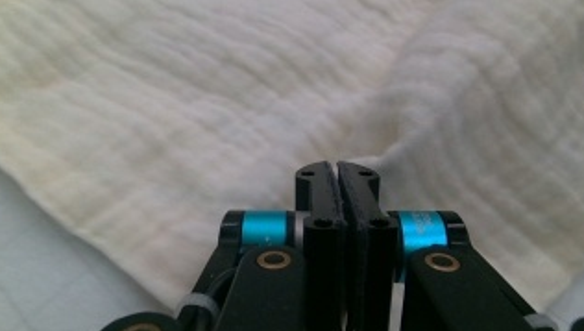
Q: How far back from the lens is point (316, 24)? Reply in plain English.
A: Relative to the camera, point (316, 24) sits at a depth of 0.177 m.
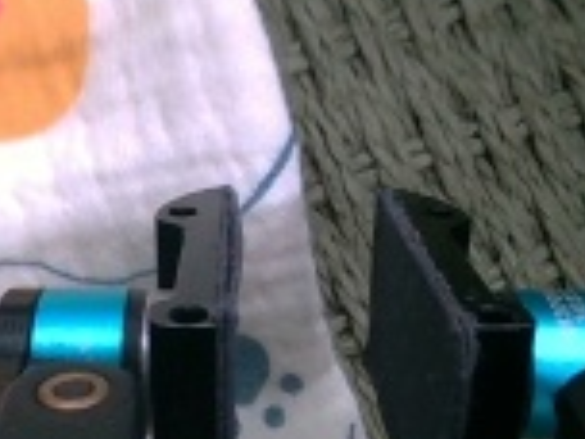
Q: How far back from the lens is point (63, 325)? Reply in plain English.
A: Relative to the camera, point (63, 325) sits at a depth of 0.082 m.
